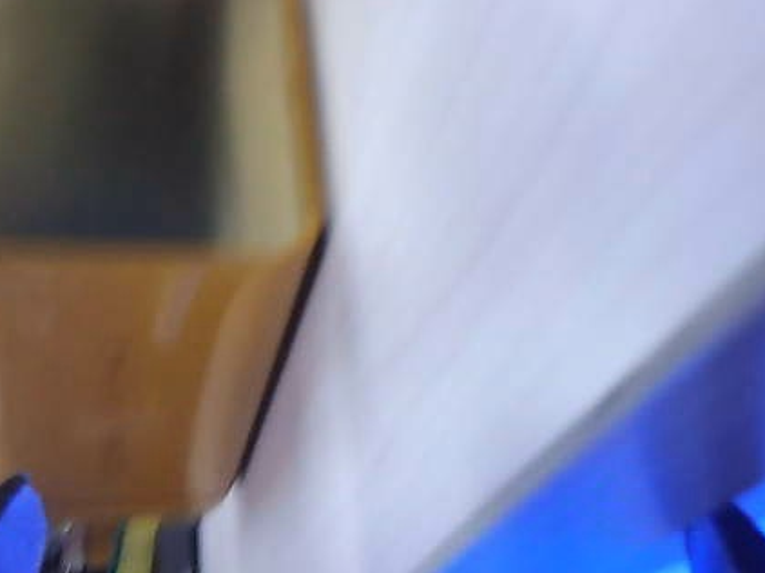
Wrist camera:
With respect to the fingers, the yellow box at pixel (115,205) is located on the left.
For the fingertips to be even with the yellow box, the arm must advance 0.041 m.
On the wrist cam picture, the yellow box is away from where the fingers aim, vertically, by 0.011 m up.
